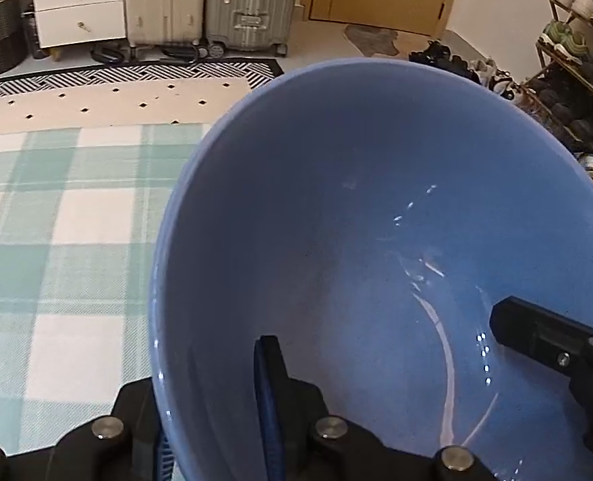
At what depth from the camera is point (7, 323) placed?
31.9 cm

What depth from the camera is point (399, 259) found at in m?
0.204

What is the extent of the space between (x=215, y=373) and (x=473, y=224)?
15.4 centimetres

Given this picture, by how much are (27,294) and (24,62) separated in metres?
1.878

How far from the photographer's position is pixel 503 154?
18.6 cm

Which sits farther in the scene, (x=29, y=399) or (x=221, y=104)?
(x=221, y=104)

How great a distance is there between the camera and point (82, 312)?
34.9 centimetres

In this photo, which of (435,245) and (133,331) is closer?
(435,245)

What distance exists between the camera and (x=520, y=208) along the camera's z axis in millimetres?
190

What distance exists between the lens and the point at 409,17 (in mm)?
2516

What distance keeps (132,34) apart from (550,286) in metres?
1.855

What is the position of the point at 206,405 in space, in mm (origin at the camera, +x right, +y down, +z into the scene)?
(-22, 43, 99)

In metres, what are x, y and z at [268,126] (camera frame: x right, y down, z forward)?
(-0.009, -0.041, 0.144)

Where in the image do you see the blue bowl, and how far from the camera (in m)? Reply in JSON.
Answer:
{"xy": [400, 248], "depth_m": 0.203}

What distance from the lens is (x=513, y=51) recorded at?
6.949 ft

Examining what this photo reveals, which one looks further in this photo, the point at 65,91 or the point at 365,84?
the point at 65,91

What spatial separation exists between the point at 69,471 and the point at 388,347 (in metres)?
0.159

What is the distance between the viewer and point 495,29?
2.209 meters
